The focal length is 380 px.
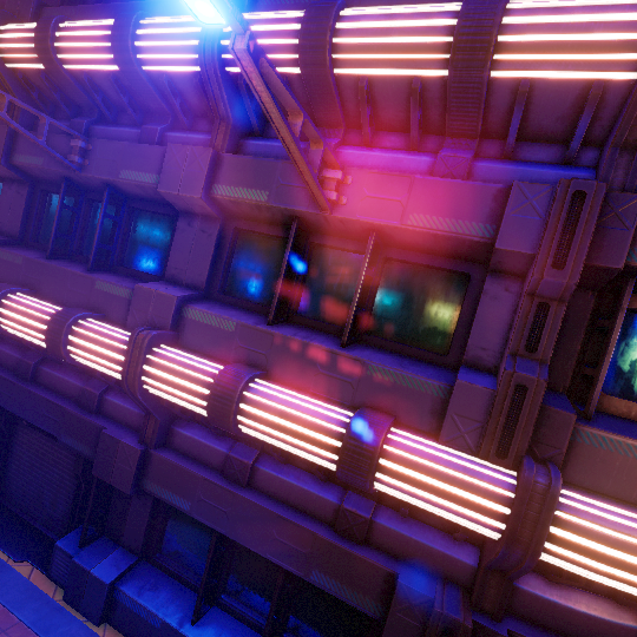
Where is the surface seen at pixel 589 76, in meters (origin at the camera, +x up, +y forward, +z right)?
(2.38, 3.78, 2.67)

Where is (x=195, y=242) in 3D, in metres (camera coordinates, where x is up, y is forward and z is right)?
(1.25, 6.40, -2.05)

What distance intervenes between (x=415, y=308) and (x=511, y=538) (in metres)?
2.90

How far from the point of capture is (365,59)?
4.58 meters

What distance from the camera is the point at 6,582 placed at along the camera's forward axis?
6284mm

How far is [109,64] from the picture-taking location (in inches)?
249

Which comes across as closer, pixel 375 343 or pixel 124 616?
pixel 375 343

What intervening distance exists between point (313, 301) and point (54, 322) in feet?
13.3

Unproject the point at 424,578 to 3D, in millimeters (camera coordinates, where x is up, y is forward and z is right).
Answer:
(-3148, 4393, 1280)

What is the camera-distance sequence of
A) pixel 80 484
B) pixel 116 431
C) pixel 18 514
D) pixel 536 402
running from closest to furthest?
pixel 536 402 → pixel 116 431 → pixel 80 484 → pixel 18 514

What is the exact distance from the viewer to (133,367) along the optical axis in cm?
540

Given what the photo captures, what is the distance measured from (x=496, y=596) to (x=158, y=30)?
8554 mm

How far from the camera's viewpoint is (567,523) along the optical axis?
3.35 metres

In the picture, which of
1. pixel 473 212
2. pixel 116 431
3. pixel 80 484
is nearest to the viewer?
pixel 473 212

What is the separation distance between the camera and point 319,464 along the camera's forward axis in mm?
4513

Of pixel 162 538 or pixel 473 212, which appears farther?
pixel 162 538

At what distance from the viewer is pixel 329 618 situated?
17.6ft

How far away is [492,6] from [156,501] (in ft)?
26.8

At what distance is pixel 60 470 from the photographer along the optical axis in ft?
24.5

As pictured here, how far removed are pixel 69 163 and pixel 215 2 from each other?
5.60 metres

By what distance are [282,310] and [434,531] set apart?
11.9ft

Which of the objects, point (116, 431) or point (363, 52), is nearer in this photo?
point (363, 52)

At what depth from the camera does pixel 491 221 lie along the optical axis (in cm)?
432
